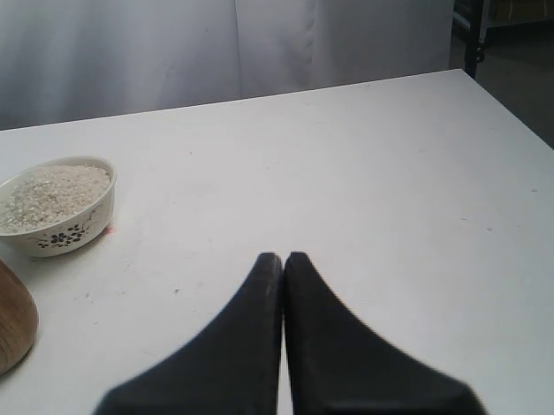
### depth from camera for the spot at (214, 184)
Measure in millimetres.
~494 mm

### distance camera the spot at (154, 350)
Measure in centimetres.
~32.3 cm

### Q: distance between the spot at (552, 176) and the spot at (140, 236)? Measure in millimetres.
~416 mm

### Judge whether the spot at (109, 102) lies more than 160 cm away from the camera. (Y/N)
N

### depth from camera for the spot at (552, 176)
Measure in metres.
~0.439 m

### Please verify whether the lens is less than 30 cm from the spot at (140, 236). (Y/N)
N

